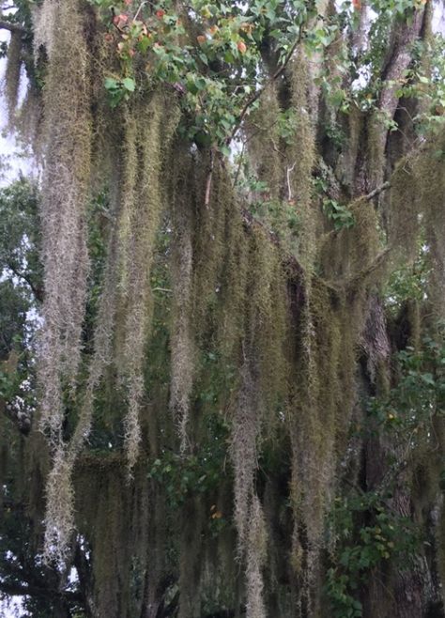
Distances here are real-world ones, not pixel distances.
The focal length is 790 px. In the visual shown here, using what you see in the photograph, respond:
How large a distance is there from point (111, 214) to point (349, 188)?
3146 mm

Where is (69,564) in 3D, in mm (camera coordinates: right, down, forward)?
(-1553, 2588, 8016)

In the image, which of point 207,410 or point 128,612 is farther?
point 128,612

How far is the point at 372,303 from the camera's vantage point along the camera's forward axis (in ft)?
19.2

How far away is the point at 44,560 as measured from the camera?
3.21m

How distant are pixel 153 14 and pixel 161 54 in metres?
0.39

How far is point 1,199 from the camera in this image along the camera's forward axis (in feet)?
31.1

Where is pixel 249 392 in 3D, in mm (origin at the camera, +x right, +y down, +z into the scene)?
(135, 420, 4008)

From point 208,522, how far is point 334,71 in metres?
3.45

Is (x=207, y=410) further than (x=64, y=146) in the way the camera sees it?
Yes

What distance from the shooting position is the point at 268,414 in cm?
403

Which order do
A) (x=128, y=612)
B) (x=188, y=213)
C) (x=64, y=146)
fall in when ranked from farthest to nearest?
(x=128, y=612) → (x=188, y=213) → (x=64, y=146)

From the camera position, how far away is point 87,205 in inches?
133

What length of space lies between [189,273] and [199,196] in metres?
0.42

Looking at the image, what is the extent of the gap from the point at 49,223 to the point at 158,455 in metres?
3.42

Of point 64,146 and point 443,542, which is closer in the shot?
point 64,146

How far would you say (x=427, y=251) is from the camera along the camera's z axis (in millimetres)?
4633

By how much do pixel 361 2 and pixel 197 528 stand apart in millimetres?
3921

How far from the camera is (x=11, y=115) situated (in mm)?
4492

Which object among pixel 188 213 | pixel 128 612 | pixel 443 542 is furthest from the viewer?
pixel 128 612

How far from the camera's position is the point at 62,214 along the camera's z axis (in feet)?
10.1

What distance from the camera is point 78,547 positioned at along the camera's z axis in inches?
353

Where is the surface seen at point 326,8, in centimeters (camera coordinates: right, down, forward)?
(73, -212, 561)
